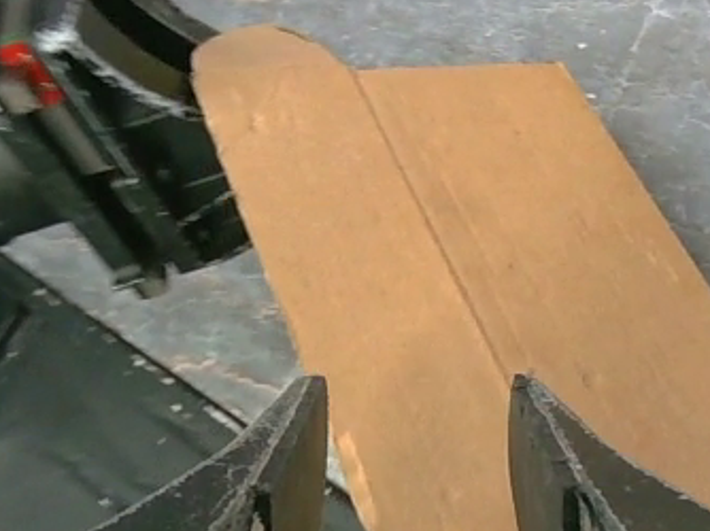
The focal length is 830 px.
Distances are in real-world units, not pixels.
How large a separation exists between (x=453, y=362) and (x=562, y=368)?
0.032m

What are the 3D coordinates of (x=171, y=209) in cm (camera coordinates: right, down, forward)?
(-5.8, -1.8, 27.3)

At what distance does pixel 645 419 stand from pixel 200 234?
0.158 meters

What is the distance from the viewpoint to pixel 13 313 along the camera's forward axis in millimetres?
425

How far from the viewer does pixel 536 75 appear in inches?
11.83

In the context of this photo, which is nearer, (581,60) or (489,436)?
(489,436)

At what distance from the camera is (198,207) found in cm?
28.4

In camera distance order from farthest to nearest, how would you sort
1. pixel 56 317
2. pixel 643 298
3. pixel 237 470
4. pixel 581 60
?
pixel 56 317 > pixel 581 60 > pixel 643 298 > pixel 237 470

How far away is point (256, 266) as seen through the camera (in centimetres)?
39.1

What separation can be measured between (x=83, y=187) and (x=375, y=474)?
0.129 meters

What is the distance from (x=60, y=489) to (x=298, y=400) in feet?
0.960

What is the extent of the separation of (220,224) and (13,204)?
64mm

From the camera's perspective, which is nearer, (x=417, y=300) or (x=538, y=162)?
(x=417, y=300)

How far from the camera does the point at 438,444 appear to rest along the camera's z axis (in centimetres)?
20.5

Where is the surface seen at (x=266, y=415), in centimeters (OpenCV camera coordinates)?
(-1.4, 2.4, 13.1)

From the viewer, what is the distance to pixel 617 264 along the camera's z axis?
255 millimetres

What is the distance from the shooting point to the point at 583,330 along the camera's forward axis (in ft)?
0.770

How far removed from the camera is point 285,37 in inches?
10.83

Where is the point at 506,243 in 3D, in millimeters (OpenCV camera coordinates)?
(45, -7, 245)

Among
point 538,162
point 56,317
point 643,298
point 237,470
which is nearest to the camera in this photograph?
point 237,470

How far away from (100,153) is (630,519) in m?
0.208

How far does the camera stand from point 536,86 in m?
0.297

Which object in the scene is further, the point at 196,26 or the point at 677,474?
the point at 196,26
